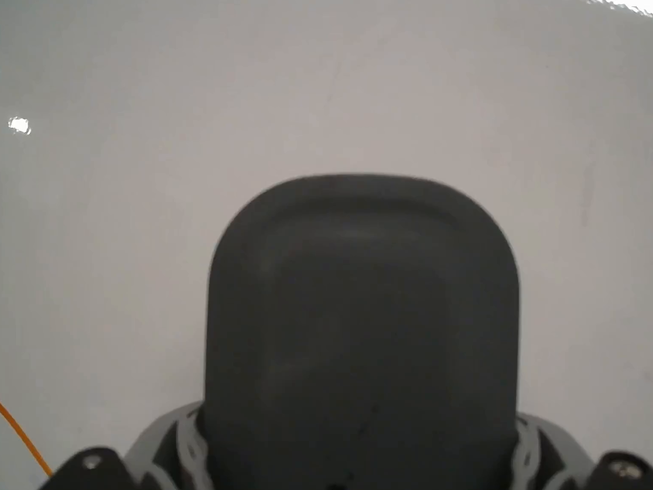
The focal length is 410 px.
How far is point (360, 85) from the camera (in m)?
0.226
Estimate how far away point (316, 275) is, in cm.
9.7
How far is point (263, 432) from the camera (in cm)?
9.6
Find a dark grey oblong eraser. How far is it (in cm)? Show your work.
Location: (360, 334)
Endpoints: (203, 433), (513, 447)
Span in pixels = sqrt((513 - 203)^2 + (447 - 433)^2) = 310 px
True span ≈ 7.5 cm
Depth = focal length * true span / span in pixels = 410 * 7.5 / 310 = 9.9 cm
